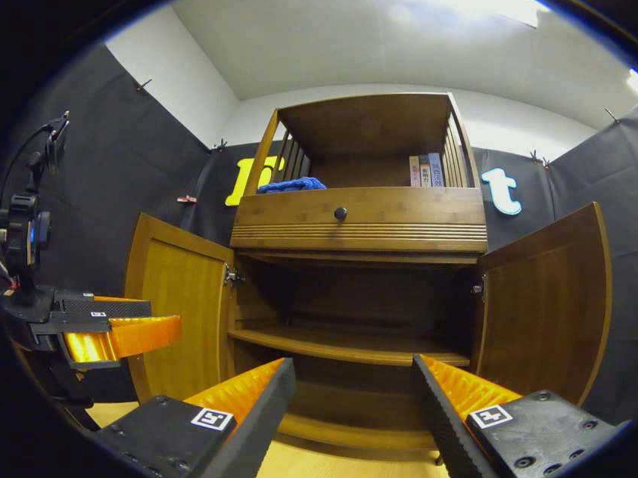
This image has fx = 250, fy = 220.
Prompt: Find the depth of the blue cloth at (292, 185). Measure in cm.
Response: 62.3 centimetres.

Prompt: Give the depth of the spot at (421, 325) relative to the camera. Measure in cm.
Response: 69.2 centimetres.

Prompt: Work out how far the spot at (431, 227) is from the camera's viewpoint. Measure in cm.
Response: 42.5 centimetres.

